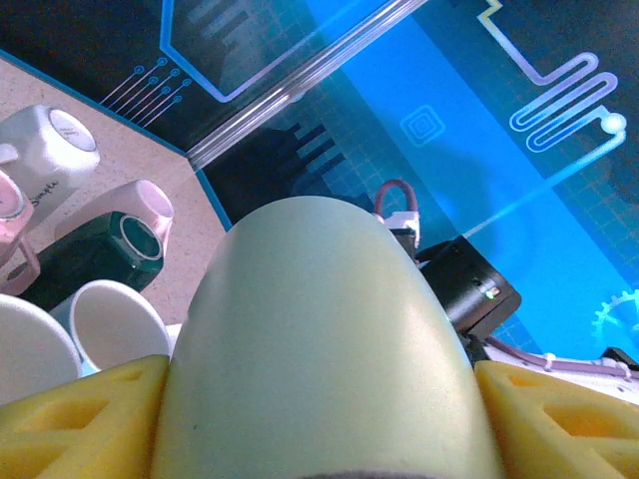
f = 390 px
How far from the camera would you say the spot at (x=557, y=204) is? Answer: about 734 millimeters
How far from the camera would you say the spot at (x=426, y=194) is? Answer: about 806 millimeters
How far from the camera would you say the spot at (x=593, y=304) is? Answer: about 702 millimeters
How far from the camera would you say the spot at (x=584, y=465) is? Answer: about 55 millimeters
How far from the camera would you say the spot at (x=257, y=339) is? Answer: about 70 millimeters
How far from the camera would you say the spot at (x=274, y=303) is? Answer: about 77 millimeters
